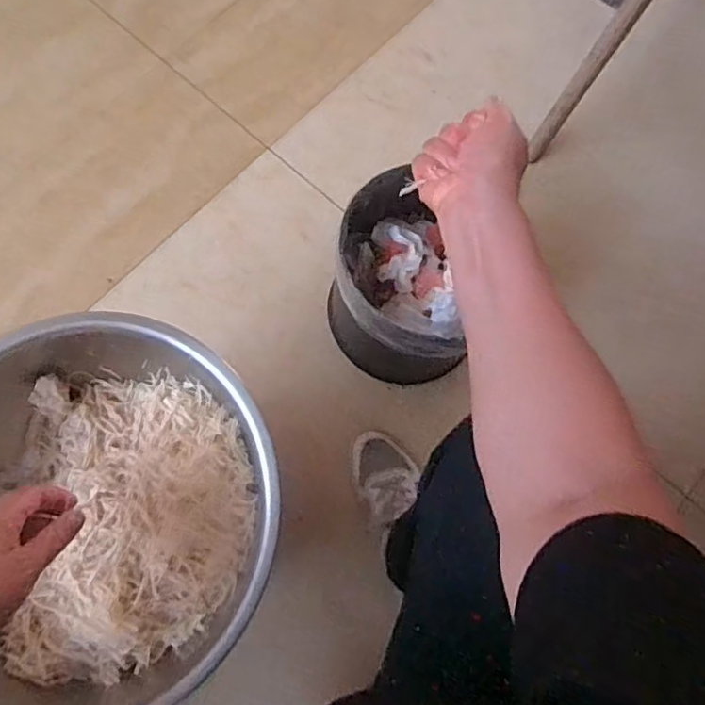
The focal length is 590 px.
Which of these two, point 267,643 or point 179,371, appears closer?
point 179,371

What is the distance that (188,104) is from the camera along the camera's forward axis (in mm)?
986

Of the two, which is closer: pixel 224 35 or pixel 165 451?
pixel 165 451

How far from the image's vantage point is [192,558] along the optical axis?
0.547 meters

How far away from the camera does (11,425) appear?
58.9cm

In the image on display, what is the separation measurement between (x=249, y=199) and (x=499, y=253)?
1.994 feet

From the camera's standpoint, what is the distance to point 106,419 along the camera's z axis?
2.004ft

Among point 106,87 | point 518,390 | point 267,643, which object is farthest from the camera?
point 106,87

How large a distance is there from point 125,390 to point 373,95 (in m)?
0.664

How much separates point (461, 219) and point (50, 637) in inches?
19.81

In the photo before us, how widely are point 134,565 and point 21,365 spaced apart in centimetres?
22.6

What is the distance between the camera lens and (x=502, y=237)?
41.9 cm

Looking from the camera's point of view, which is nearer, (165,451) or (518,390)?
(518,390)

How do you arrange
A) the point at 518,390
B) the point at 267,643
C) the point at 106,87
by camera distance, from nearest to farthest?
the point at 518,390 → the point at 267,643 → the point at 106,87

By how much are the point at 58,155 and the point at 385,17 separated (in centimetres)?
66.3

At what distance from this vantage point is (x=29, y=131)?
0.981 meters

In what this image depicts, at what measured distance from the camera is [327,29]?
1067 mm

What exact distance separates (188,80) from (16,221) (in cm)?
38.9

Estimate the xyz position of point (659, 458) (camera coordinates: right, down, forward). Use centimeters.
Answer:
(47.5, 15.9, 101.2)

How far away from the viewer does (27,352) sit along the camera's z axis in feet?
1.904

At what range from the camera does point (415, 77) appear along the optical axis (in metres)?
1.003

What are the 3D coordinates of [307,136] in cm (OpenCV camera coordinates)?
(-7.6, -36.4, 96.2)

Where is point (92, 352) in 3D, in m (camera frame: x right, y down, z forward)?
(-0.278, 0.000, 0.618)
